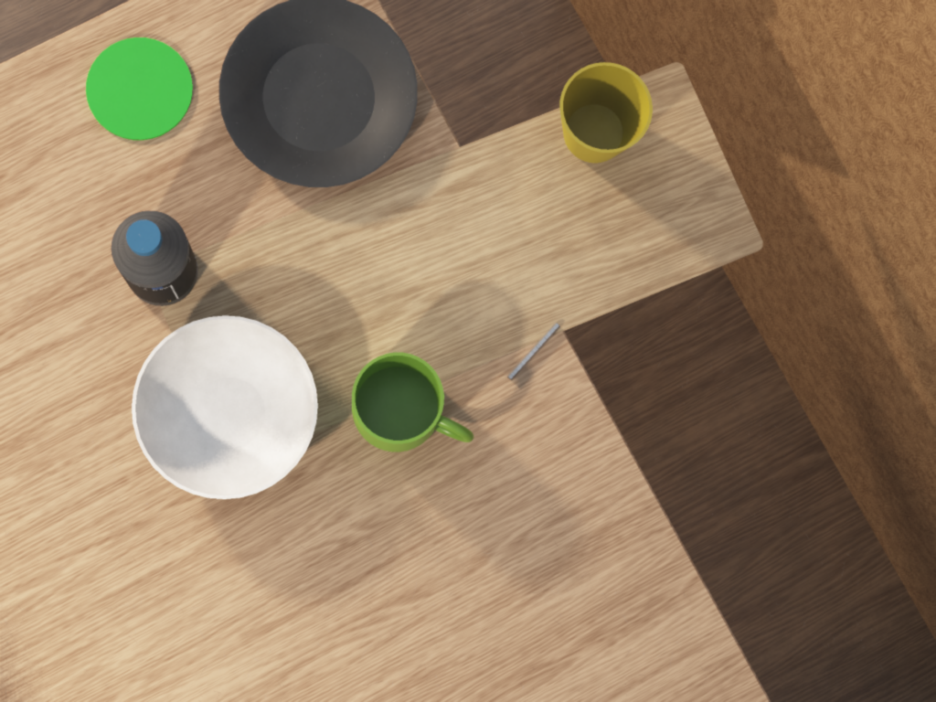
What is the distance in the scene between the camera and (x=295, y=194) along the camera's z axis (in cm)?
174.0

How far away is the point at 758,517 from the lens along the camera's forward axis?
239.4 cm

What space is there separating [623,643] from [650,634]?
0.03m

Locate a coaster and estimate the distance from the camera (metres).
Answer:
[139,89], 1.742 metres

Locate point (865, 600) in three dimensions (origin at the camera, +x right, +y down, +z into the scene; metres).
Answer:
(0.530, 0.332, 2.386)

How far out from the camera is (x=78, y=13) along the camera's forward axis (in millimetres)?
2446

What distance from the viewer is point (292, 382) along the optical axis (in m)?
1.69

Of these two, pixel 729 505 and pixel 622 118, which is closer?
pixel 622 118

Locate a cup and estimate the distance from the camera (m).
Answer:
(604, 111), 1.767 m

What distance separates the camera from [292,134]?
1.74 m

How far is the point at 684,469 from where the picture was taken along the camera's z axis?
2.40 meters

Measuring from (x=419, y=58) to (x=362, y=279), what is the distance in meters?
0.81

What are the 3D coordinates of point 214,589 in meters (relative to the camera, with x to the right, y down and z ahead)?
(-0.238, 0.223, 1.676)

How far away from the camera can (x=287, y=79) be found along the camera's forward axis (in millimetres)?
1753

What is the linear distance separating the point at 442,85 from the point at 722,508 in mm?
691

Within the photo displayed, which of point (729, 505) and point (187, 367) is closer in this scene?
point (187, 367)

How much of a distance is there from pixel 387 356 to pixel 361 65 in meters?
0.31

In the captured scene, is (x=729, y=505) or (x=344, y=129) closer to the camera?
(x=344, y=129)

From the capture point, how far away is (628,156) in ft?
5.79
